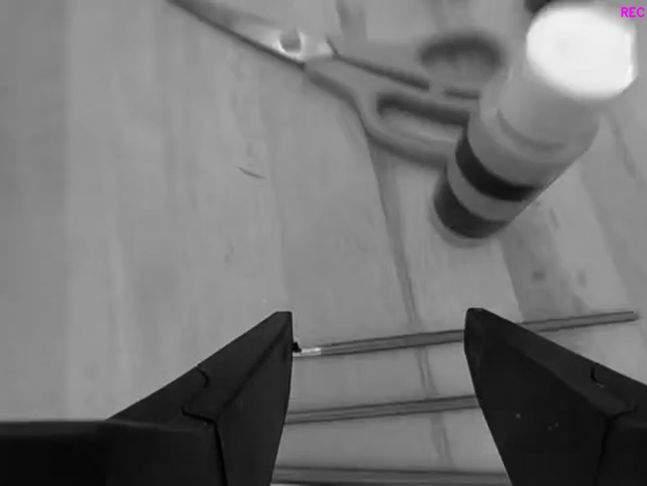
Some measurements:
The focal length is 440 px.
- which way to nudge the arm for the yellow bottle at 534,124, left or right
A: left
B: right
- B
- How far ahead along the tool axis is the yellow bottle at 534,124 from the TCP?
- 2.2 centimetres
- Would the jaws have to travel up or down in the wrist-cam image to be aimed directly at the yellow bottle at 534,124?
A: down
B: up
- B
